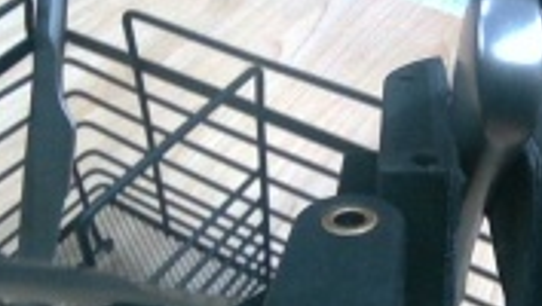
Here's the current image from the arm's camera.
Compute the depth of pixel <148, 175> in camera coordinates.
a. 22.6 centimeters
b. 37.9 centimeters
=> b
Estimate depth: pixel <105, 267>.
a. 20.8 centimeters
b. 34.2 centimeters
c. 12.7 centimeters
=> b
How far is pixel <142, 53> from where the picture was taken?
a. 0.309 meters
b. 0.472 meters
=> b
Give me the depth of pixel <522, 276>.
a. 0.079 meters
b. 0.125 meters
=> a
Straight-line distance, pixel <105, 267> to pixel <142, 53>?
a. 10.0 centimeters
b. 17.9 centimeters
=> b
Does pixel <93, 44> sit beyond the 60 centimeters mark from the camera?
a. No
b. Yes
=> a
